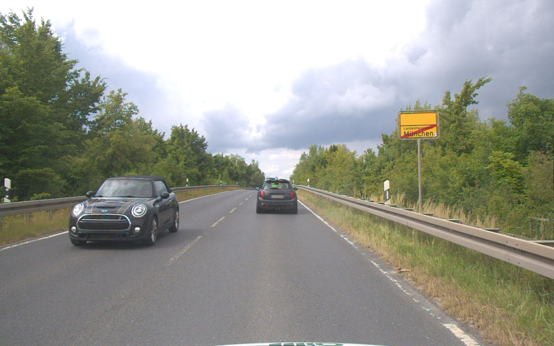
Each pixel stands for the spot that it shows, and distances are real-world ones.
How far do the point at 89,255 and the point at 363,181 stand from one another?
22074 millimetres

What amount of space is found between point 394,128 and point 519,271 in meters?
5.90

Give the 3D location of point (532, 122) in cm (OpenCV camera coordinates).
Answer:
(768, -140, 1424)

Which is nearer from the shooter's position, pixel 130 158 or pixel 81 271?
pixel 81 271

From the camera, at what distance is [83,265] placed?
7847 mm

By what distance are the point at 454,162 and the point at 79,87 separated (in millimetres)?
18236

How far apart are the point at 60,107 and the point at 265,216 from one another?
12.0 meters

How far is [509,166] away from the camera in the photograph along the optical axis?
13.3 meters

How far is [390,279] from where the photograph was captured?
22.3 ft

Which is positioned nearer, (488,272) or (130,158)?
(488,272)

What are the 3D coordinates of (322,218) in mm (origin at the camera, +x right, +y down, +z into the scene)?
(1520, 1701, 17317)

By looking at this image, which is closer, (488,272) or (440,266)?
(488,272)

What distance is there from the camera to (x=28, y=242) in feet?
33.6

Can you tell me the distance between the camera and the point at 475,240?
634 centimetres

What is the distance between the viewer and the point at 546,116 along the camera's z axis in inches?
587

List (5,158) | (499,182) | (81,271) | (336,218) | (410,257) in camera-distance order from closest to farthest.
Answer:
(81,271), (410,257), (499,182), (336,218), (5,158)

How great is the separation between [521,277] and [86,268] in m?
6.40

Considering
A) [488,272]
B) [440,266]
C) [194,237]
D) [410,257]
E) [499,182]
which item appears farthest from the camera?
[499,182]

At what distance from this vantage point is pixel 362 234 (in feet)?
37.0

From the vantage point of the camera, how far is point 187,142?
201 ft

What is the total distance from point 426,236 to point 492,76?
43.2 feet

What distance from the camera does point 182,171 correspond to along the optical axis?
149 feet

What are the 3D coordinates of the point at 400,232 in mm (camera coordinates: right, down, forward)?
(2676, 1331, 10480)
